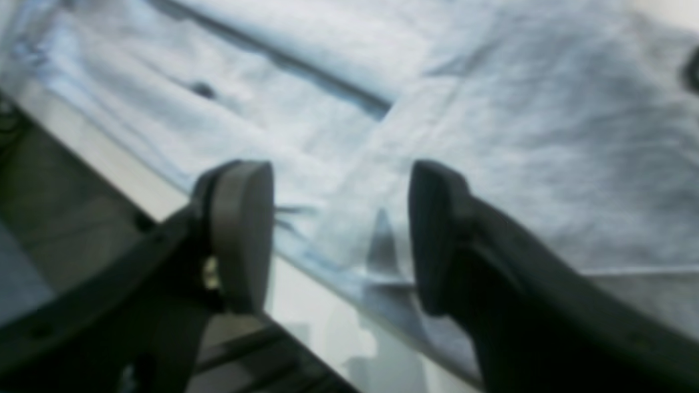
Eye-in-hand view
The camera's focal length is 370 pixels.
Input: So which is further, the point at <311, 47> or the point at <459, 385>?
Output: The point at <311, 47>, I'd say.
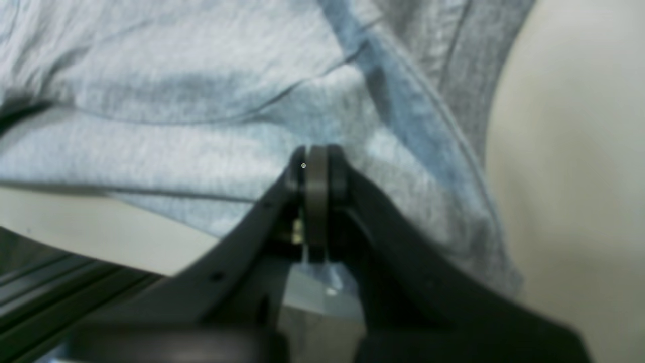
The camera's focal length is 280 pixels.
Input: So which is further, the point at <449, 276> or the point at <28, 215>?
Output: The point at <28, 215>, I'd say.
